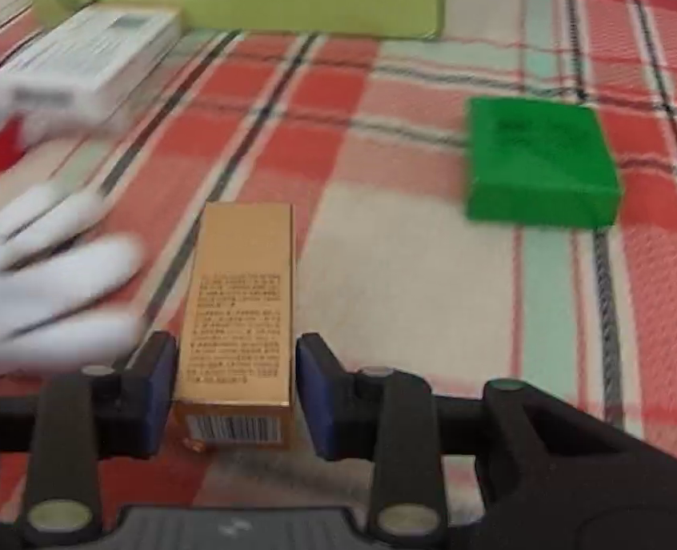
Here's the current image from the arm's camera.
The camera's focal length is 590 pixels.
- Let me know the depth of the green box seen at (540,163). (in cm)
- Roughly 21.8 cm.
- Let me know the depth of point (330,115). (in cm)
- Roughly 27.2 cm.
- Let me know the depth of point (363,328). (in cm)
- Roughly 19.3 cm.
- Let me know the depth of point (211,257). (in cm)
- Roughly 15.0 cm.
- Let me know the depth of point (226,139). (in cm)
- Roughly 26.3 cm.
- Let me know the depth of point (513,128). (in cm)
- Roughly 23.2 cm.
